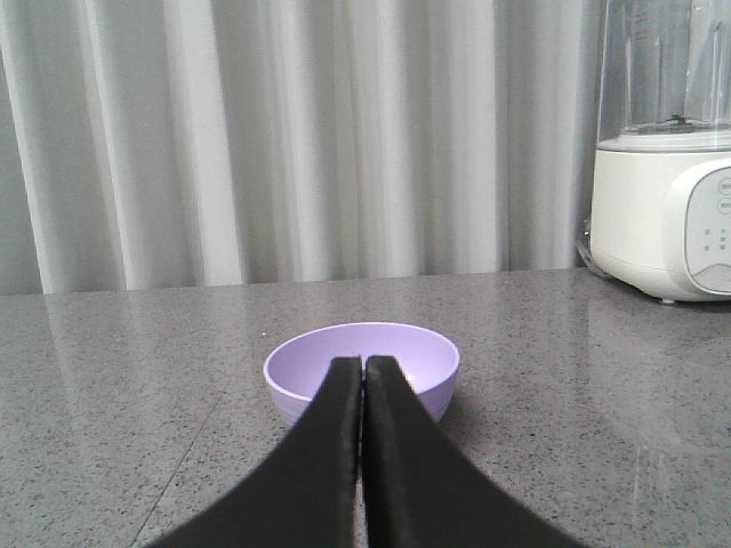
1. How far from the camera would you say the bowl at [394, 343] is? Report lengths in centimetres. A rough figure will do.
45 centimetres
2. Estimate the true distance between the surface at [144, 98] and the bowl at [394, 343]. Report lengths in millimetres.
554 millimetres
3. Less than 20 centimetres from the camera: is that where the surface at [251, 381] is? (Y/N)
N
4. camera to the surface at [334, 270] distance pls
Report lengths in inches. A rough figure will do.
32 inches
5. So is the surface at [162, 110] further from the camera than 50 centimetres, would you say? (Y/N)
Y
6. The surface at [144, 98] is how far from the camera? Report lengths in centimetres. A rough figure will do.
79 centimetres
